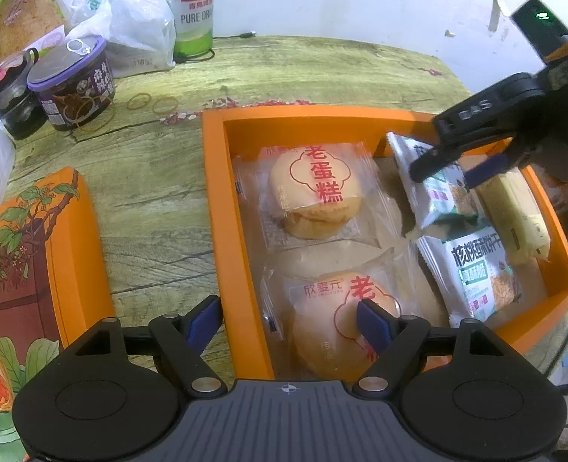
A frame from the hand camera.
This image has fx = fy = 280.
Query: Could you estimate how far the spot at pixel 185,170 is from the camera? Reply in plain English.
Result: The camera is separated from the spot at pixel 185,170 by 9.4 in.
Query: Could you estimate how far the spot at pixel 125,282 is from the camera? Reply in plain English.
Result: The camera is separated from the spot at pixel 125,282 by 7.4 in.
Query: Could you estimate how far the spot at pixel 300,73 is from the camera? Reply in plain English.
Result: The camera is separated from the spot at pixel 300,73 by 13.0 in.
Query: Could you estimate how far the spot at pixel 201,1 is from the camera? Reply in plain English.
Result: The camera is separated from the spot at pixel 201,1 by 9.8 in.
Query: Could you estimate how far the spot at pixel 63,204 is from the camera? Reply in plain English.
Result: The camera is separated from the spot at pixel 63,204 by 6.7 in.
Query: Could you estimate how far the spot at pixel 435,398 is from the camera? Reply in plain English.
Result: The camera is separated from the spot at pixel 435,398 by 1.9 in.
